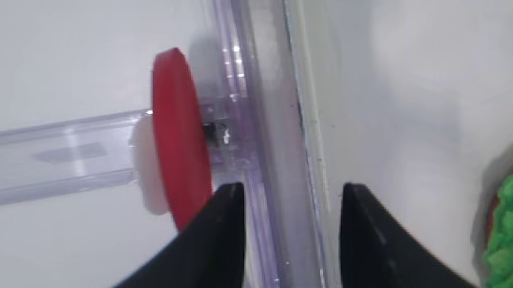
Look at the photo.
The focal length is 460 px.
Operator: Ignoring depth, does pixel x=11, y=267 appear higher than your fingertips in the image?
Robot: no
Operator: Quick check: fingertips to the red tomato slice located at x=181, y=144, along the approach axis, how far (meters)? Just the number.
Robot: 0.029
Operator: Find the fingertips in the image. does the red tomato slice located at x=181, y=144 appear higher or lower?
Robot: higher
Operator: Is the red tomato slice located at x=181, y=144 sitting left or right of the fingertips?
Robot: left
